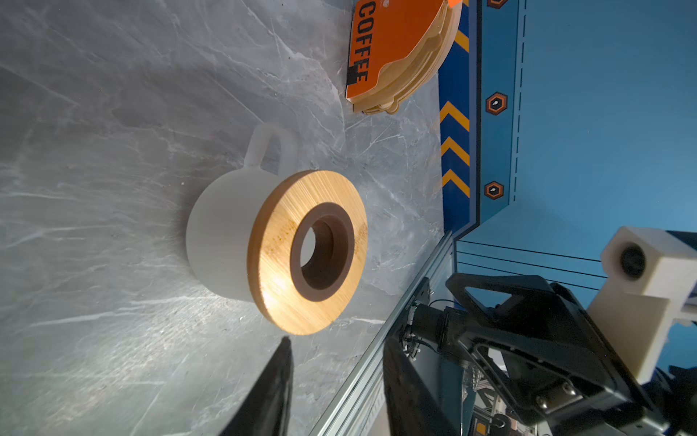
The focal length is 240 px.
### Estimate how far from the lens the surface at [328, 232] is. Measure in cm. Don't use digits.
Eighteen centimetres

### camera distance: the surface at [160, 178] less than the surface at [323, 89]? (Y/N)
Y

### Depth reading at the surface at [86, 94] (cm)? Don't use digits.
Fourteen centimetres

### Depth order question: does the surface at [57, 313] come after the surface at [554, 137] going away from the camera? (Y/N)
N

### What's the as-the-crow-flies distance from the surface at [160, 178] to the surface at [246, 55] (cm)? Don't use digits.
Twelve centimetres

